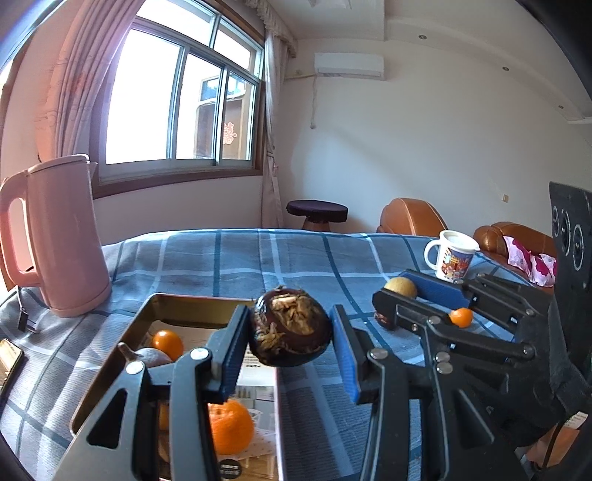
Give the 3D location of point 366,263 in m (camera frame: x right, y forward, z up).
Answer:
(0.152, 0.429, -0.021)

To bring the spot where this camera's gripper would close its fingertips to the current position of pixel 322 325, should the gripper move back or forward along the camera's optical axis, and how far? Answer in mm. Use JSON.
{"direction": "back", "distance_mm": 26}

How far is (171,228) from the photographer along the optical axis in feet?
4.25

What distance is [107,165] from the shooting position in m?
0.79

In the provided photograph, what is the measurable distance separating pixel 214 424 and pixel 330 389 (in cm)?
11.3

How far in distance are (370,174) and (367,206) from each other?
0.36 metres

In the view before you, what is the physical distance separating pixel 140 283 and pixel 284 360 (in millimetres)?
323

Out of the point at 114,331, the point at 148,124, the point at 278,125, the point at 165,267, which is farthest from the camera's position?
the point at 278,125

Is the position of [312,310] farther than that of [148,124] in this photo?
No

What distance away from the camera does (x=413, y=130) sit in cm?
191.9

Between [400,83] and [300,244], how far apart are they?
2.60 m

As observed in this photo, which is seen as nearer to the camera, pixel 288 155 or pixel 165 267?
pixel 165 267

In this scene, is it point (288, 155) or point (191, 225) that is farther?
point (288, 155)

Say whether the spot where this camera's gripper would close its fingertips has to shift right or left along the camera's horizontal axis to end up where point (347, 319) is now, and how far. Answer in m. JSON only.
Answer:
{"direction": "right", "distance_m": 0.028}

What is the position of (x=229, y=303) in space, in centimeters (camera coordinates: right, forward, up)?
(-6.6, 24.2, -5.7)

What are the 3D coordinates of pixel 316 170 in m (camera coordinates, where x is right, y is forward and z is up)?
(0.303, 2.434, 0.938)

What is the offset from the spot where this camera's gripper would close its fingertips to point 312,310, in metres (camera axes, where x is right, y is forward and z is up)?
(0.012, -0.024, 0.007)

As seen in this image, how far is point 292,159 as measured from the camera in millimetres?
2467

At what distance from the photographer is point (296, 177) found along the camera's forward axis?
8.273 feet

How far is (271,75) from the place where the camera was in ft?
5.76

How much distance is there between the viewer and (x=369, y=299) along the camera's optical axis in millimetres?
344

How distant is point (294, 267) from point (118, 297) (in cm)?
30.4

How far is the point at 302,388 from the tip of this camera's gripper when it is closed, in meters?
0.11

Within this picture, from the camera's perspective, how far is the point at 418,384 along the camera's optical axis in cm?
6.1

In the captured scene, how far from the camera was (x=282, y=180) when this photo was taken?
101.63 inches

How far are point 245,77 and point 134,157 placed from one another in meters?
1.40

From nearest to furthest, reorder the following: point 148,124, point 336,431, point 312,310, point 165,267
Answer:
point 312,310
point 336,431
point 165,267
point 148,124
